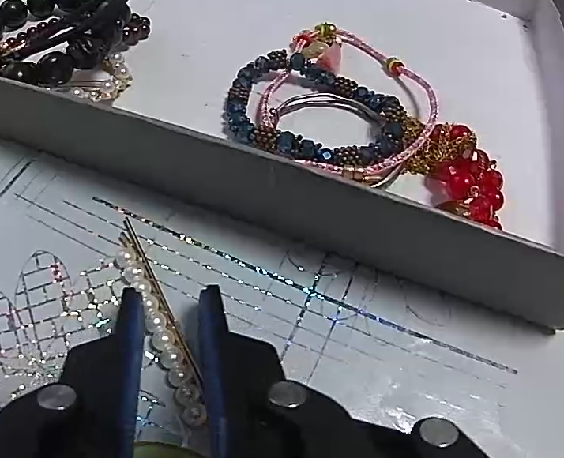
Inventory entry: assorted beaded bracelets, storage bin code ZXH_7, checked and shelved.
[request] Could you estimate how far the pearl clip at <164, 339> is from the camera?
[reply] Roughly 125 mm.
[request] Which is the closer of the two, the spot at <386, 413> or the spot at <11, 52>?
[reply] The spot at <386, 413>.
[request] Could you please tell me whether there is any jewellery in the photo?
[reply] Yes, there is.
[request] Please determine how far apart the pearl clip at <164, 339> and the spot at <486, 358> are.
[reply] Roughly 94 mm.
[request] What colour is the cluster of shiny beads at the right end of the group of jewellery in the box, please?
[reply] Red
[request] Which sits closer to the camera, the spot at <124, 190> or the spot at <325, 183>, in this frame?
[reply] The spot at <325, 183>.
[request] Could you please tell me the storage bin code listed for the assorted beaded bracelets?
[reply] The storage bin code listed is ZXH_7.
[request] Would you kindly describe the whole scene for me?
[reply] A gripper's two dark jaws are positioned around a hair accessory with a row of pearls and a gold-toned metal strip, lying on a white surface with shiny decorative lines. Behind it is a shallow tray or box holding several beaded bracelets and other jewellery.
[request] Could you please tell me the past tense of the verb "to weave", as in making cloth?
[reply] Wove
